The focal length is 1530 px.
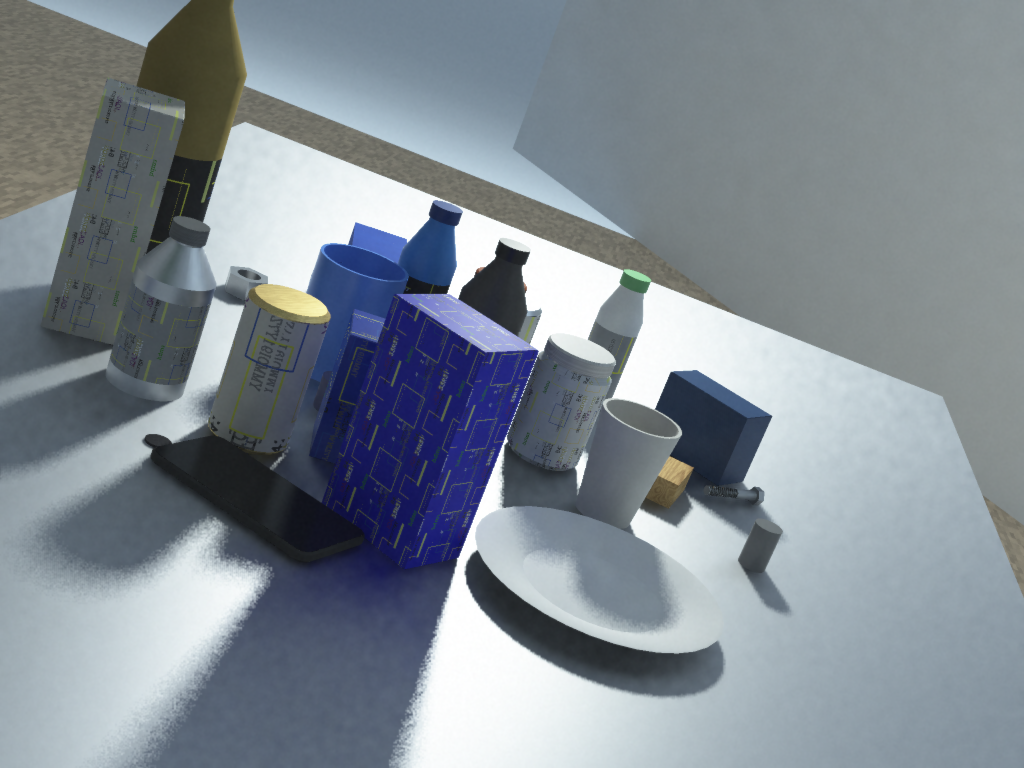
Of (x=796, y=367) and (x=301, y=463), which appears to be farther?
(x=796, y=367)

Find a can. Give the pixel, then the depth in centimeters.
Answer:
(268, 368), 116.8 centimeters

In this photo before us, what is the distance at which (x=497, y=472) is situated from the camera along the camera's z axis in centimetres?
133.8

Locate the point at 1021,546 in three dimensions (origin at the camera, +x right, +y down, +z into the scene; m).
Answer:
(1.356, 0.433, 4.062)

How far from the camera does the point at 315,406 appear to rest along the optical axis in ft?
4.35

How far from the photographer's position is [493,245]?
2.05m

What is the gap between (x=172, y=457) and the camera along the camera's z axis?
1.13m

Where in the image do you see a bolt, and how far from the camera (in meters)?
[748, 495], 1.480 meters

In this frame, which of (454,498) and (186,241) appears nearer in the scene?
(454,498)

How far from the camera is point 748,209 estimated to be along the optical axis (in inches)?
209.75

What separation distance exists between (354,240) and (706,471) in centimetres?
43.0

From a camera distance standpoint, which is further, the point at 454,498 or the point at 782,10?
the point at 782,10

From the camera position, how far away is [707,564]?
4.316 feet

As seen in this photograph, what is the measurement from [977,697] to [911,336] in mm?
3517

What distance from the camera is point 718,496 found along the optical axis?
57.70 inches

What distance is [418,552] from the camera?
3.649 feet

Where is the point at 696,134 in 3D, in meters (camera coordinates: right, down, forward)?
(0.678, -0.917, 5.609)

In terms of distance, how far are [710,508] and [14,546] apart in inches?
27.38

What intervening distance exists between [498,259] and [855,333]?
366.7 centimetres
